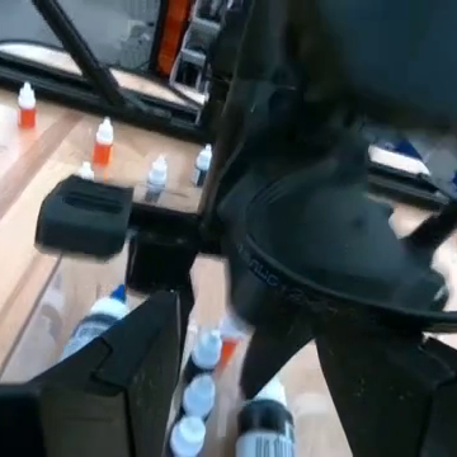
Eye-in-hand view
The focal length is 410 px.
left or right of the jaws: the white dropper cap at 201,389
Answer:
left
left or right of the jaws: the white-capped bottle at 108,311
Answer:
left
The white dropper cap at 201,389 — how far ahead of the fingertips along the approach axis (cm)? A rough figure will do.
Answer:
9 cm
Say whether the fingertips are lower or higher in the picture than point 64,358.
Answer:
higher
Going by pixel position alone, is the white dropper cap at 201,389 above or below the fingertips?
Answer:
below
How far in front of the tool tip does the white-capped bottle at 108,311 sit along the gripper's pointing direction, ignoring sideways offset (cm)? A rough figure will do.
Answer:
14 cm
